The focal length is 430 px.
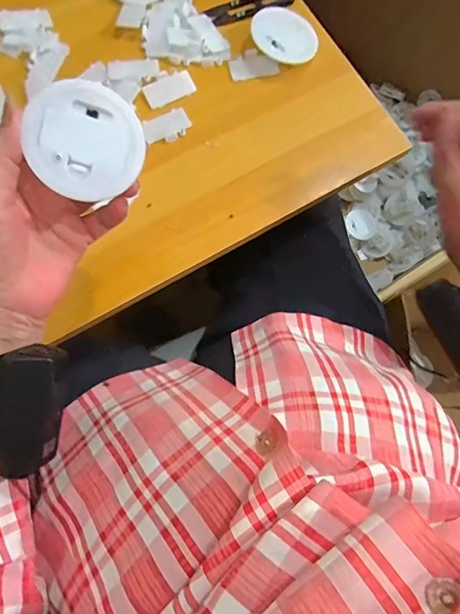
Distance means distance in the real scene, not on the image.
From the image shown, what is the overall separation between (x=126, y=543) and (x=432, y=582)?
0.161 meters

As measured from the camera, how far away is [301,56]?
418mm

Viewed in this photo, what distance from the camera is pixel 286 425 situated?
254 mm

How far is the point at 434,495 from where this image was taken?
0.232 m

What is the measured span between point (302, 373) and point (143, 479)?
0.120m

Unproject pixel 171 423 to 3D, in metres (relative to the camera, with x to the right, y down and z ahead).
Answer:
(-0.037, 0.075, 0.278)

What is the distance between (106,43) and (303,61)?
7.50 inches

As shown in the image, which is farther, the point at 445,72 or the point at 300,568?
the point at 445,72

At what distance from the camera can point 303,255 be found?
1.435 feet

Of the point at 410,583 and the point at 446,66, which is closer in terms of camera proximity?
the point at 410,583

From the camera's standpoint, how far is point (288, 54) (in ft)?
1.368

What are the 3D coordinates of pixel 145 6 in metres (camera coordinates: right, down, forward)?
(-0.083, -0.295, 0.430)

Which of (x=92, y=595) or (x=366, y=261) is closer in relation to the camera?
(x=92, y=595)

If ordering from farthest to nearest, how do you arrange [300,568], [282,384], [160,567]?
[282,384], [160,567], [300,568]

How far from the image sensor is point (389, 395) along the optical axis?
29.1cm

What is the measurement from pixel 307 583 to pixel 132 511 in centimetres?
12.2

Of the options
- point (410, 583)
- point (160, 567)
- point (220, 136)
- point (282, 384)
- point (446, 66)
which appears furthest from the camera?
point (446, 66)

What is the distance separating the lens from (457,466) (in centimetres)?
28.7

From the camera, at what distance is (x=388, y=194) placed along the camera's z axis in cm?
91.0

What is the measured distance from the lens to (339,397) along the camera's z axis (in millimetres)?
274

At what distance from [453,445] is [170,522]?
19.4 cm

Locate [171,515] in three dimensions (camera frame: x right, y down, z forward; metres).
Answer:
(-0.032, 0.115, 0.239)

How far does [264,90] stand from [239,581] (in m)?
0.407
